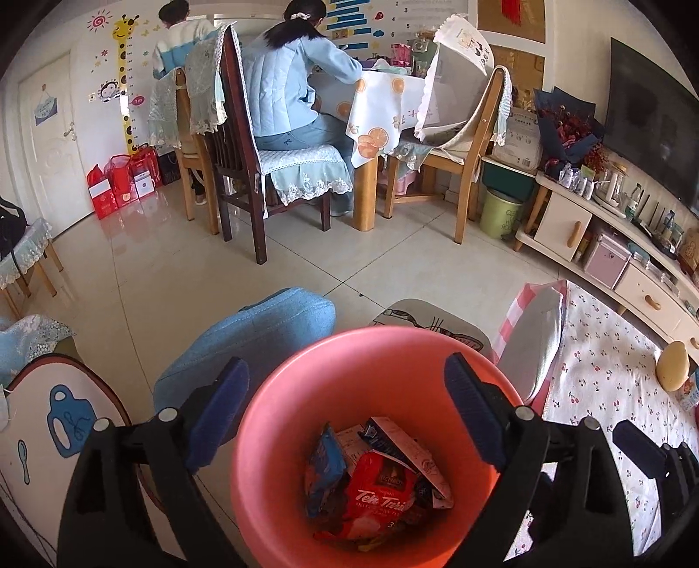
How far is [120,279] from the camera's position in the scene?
3.413ft

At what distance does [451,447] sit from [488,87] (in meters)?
1.20

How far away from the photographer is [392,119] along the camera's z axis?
0.95 meters

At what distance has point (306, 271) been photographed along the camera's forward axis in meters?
1.08

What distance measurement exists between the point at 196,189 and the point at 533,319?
6.339 ft

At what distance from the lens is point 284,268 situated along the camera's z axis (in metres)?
1.10

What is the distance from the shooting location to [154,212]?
1.62 m

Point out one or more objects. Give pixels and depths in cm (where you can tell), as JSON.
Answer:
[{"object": "blue cushion", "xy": [262, 332], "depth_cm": 27.6}, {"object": "red Teh Tarik packet", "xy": [376, 498], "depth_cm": 18.8}, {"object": "cherry-print cloth", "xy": [603, 367]}, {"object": "pink bucket", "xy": [280, 402], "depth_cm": 19.3}]

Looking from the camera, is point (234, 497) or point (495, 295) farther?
point (495, 295)

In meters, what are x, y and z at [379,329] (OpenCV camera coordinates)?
(0.029, 0.037, 0.222)

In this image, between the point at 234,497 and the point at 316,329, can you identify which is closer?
the point at 234,497

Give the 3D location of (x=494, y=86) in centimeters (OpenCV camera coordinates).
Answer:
(60.2, -80.5, 72.9)

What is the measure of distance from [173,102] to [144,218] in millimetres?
1086

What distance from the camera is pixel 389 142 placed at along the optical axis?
1012 millimetres

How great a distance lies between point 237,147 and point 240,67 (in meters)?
0.28

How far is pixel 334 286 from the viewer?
3.344 ft

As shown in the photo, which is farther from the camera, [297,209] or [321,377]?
[297,209]

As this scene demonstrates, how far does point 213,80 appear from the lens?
1.665 feet
